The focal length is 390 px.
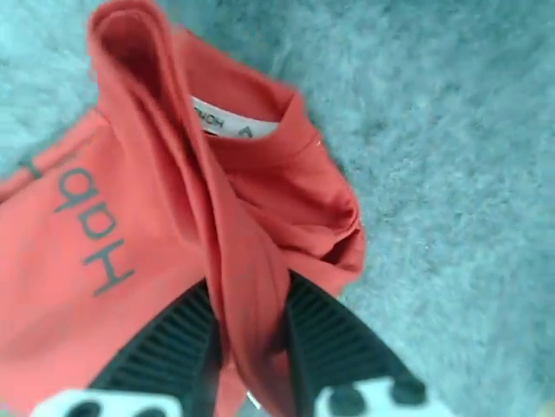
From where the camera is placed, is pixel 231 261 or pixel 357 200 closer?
pixel 231 261

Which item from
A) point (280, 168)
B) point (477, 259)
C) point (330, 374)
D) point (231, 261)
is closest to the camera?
point (330, 374)

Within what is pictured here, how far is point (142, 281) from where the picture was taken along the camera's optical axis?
158mm

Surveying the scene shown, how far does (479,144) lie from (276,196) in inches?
3.66

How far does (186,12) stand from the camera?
16.5cm

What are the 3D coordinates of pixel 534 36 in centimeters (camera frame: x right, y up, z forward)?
(10.9, 7.3, 16.5)

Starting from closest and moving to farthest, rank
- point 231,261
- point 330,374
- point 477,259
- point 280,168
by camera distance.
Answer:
1. point 330,374
2. point 231,261
3. point 280,168
4. point 477,259

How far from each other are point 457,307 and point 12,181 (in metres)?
0.210

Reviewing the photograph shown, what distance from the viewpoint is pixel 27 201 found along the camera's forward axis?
0.160m

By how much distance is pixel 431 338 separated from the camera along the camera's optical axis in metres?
0.188

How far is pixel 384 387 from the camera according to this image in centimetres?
7.8

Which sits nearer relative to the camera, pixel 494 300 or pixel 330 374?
pixel 330 374

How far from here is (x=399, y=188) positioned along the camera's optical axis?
17.6cm

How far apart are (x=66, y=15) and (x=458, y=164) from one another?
0.594 ft

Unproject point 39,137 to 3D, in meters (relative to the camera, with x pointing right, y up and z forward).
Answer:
(-0.105, 0.032, 0.174)

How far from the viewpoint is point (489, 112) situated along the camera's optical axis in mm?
170

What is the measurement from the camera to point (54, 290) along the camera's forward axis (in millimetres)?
162

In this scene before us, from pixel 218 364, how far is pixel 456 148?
0.135 m

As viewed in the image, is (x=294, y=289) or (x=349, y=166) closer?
(x=294, y=289)

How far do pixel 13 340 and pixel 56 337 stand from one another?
0.021 meters

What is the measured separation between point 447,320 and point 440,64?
116 mm

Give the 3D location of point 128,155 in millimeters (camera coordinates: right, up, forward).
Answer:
(-57, 21, 153)

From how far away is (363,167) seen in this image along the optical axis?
17.5 centimetres
